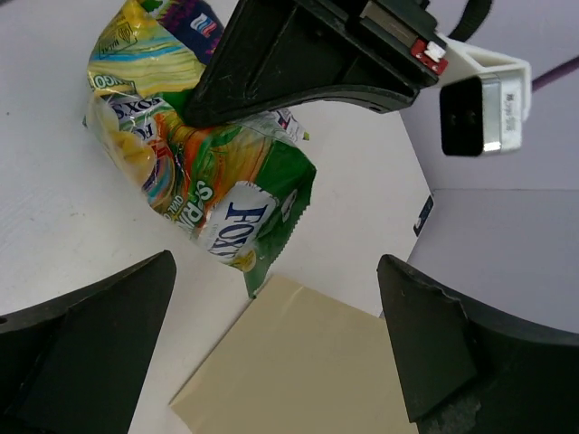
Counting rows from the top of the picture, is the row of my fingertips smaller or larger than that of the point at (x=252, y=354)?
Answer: Smaller.
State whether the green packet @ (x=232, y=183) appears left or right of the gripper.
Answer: Left.
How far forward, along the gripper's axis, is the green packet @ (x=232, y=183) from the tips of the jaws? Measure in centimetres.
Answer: 4.7 centimetres.
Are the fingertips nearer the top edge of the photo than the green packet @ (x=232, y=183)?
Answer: No.
